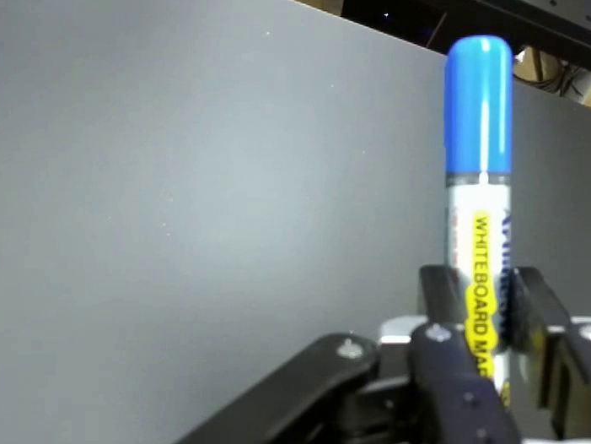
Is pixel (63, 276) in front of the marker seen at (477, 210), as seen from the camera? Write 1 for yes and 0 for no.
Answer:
0
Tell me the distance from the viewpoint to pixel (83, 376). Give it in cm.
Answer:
It's 32.6 cm away.
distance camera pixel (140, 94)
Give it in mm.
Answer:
I'd estimate 377 mm.
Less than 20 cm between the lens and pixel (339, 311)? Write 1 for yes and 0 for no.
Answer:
0
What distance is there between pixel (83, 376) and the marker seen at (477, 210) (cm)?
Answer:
Looks like 23.9 cm.
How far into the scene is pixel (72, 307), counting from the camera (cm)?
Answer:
That's 33.5 cm.
